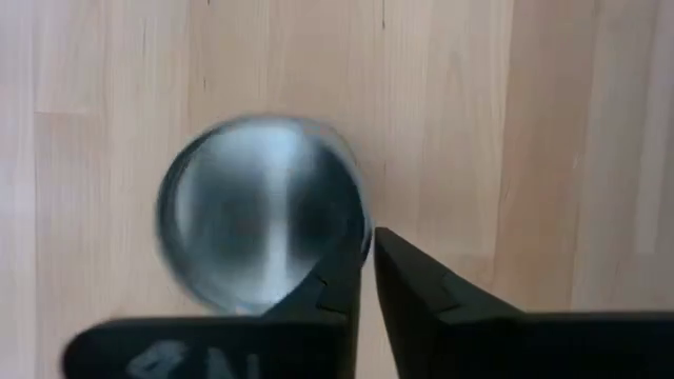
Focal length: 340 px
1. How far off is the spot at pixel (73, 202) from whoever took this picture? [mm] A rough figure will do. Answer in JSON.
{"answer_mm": 207}
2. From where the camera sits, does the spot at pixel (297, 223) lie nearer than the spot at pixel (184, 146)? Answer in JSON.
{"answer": true}
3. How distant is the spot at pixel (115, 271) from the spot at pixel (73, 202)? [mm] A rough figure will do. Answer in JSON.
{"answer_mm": 49}
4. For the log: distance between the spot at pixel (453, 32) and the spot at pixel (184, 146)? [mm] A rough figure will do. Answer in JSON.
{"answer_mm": 171}
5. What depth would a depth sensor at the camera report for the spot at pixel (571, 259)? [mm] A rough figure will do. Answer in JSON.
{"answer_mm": 201}
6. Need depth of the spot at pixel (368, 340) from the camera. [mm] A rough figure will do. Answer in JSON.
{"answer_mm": 208}
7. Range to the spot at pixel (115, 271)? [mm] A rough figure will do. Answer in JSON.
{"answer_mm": 210}
